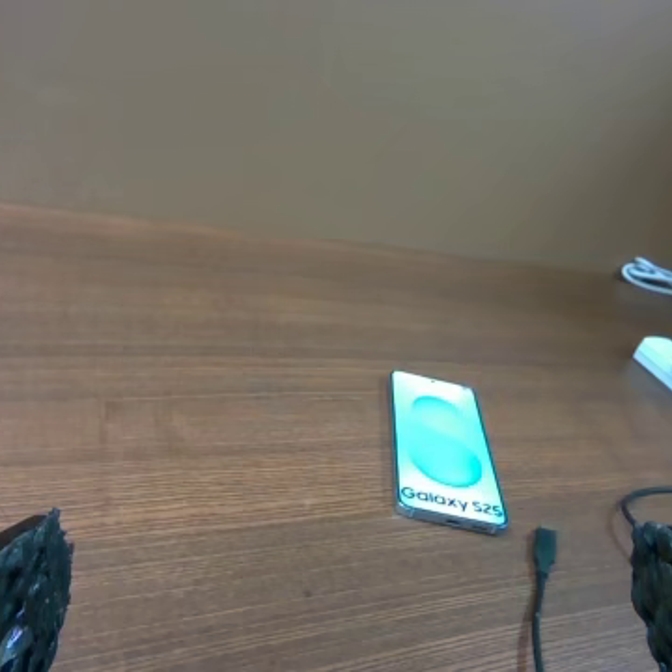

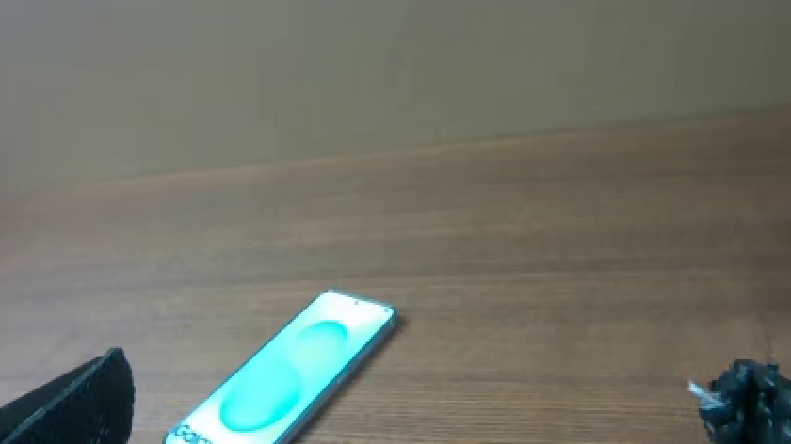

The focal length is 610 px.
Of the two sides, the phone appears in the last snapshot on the left.
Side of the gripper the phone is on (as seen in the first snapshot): right
